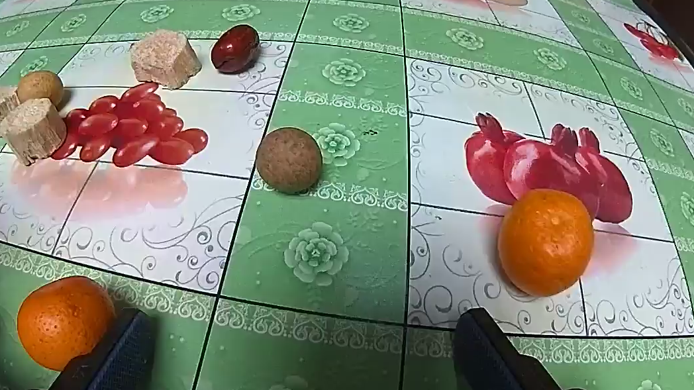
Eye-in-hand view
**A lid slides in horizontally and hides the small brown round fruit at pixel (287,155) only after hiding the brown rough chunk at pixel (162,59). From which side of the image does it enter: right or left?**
Left

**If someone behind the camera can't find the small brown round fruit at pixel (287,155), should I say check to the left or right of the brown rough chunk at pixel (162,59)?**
Right

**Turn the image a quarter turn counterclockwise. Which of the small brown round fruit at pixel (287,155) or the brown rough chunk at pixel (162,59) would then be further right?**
The small brown round fruit

